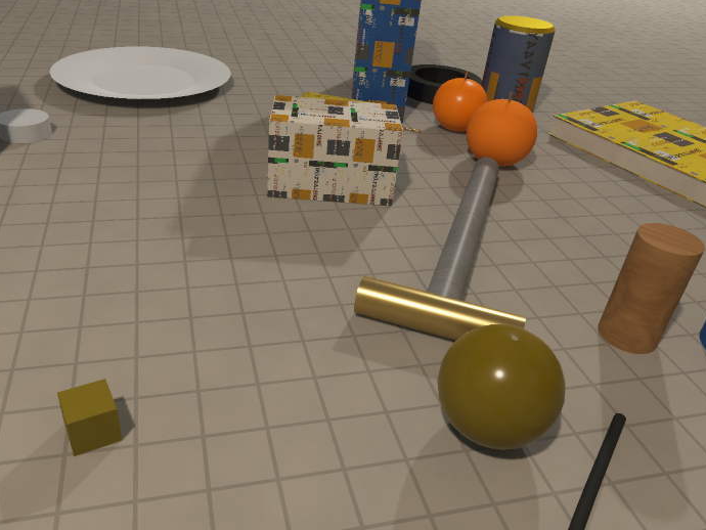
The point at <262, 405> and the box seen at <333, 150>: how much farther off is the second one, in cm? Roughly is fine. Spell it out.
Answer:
nineteen centimetres
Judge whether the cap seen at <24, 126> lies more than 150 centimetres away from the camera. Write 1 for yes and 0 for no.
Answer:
0
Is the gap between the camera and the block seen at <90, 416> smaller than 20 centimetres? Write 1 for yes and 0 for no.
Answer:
0
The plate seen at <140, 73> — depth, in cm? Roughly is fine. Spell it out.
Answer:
eighty-two centimetres
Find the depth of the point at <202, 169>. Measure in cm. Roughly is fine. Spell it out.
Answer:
sixty centimetres
